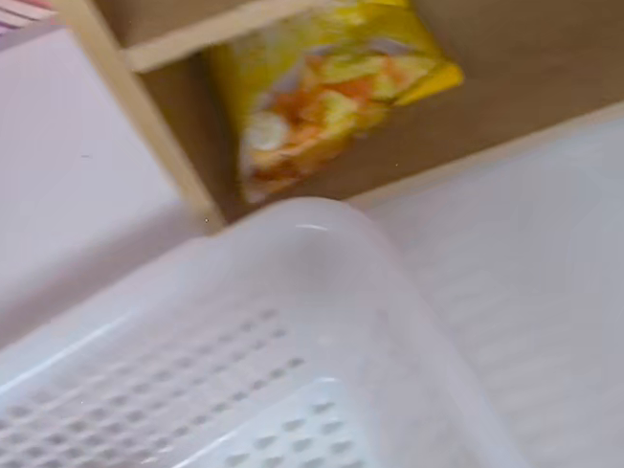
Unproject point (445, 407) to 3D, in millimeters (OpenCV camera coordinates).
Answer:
(42, 52, 224)

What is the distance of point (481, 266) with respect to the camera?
13.37 inches

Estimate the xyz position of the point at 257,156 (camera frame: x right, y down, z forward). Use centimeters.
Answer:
(-3.1, -4.0, 34.5)

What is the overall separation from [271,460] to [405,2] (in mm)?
248

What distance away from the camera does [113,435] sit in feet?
0.97

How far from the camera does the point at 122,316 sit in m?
0.25

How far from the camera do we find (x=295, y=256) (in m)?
0.26

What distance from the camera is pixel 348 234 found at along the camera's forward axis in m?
0.24

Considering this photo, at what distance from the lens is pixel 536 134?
0.35 metres

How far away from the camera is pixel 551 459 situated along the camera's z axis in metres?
0.30

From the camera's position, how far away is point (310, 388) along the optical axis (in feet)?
1.08

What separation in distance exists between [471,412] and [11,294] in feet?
0.94

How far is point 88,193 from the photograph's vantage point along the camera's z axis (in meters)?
0.40

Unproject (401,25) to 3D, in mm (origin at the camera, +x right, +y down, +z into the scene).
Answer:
(49, -112, 359)

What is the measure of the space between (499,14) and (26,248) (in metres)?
0.32

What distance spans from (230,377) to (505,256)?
5.91 inches
